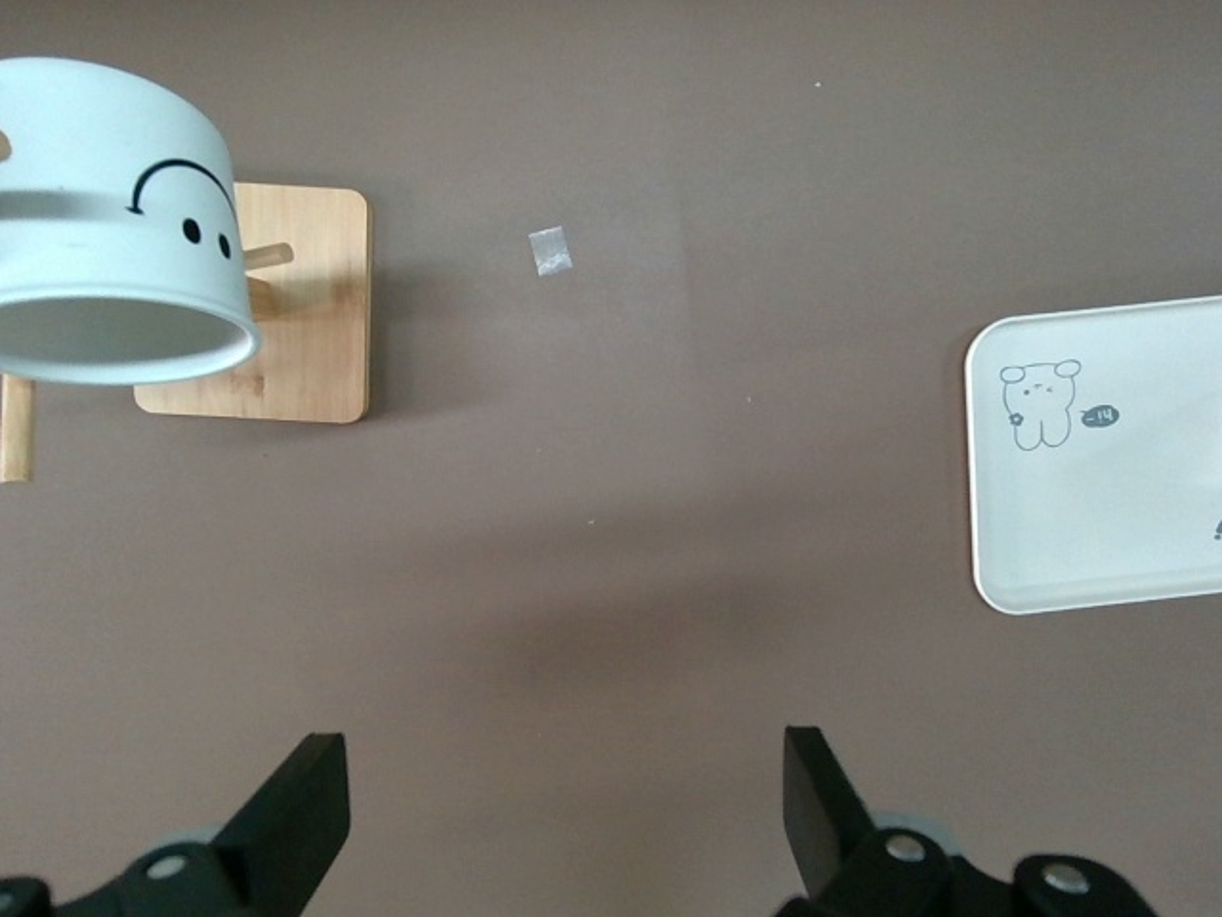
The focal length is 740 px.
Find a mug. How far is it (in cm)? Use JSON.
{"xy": [121, 247], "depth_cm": 23.6}
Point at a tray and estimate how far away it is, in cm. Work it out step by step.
Pixel: (1096, 402)
Edge pixels: (1091, 310), (1104, 604)
Apparent span = √((1104 - 1091)² + (604 - 310)²) = 294 px
Real span ≈ 21.9 cm
Depth = focal length × real span / apparent span = 740 × 21.9 / 294 = 55.1 cm
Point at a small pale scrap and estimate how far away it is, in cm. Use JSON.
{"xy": [548, 247], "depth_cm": 51.7}
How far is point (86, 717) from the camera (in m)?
0.55
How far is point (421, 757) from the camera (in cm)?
56.1
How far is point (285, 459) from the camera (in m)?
0.53
